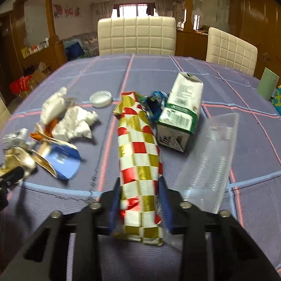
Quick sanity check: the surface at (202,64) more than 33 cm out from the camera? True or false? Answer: True.
